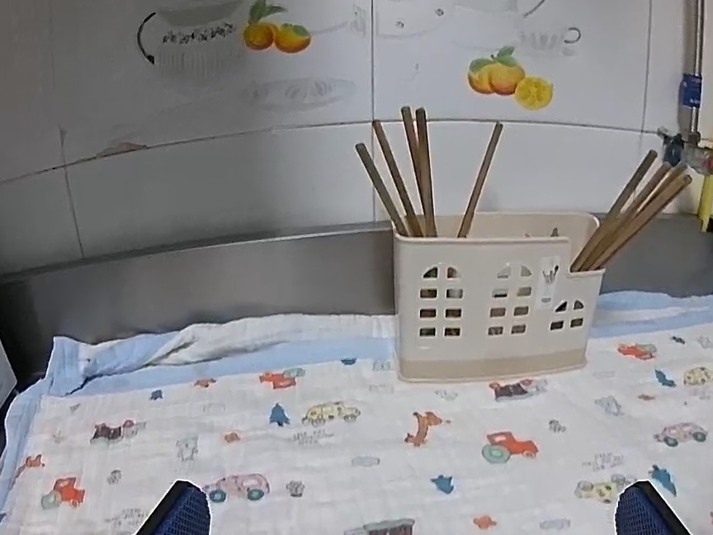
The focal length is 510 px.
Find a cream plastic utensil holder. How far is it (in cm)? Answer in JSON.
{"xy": [487, 305], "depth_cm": 44.2}
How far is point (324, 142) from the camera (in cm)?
48.1
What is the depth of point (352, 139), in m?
0.486
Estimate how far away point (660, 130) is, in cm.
54.6
